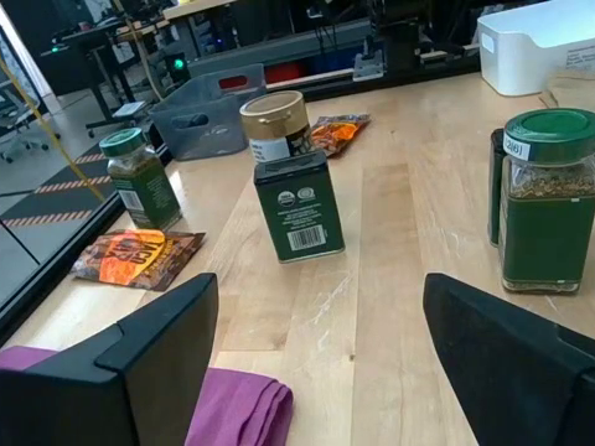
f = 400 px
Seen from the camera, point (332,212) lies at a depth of 32.4 cm.
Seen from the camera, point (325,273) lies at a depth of 32.3 cm.
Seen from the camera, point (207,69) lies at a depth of 237.1 cm.
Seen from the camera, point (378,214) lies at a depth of 37.6 cm.
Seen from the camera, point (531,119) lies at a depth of 22.8 cm.
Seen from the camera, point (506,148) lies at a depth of 22.9 cm.
